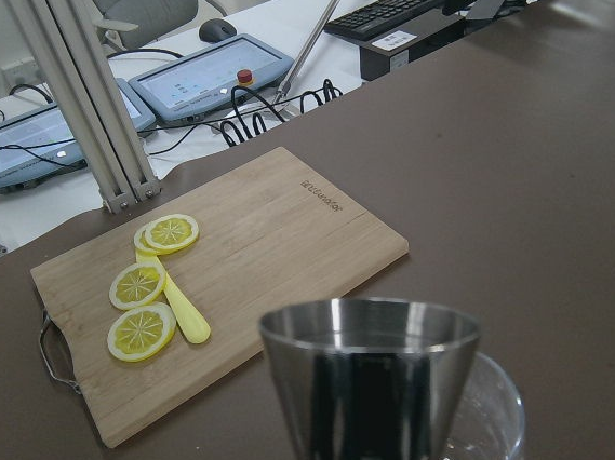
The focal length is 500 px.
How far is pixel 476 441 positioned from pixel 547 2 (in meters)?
0.962

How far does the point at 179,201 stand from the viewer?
0.603 metres

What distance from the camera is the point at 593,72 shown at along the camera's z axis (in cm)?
74.1

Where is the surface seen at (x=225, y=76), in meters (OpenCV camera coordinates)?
(-0.168, -0.315, 1.030)

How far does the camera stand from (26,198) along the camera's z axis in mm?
844

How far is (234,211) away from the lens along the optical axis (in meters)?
0.579

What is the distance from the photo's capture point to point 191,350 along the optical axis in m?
0.449

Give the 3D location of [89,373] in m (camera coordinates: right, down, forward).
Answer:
(-0.191, 0.125, 0.444)

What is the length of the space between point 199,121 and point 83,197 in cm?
25.3

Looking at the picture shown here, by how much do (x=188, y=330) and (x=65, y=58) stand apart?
11.47 inches

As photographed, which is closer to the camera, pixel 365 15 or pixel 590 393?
pixel 590 393

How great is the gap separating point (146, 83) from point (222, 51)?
189 mm

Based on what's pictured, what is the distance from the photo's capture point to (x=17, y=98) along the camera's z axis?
111.3 cm

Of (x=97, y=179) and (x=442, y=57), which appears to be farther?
(x=442, y=57)

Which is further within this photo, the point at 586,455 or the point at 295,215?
the point at 295,215

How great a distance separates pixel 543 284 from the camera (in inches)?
18.81

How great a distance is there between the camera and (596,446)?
0.368m

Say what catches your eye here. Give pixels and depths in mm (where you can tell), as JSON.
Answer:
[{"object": "glass", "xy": [489, 429]}, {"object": "jigger", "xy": [371, 396], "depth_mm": 176}]
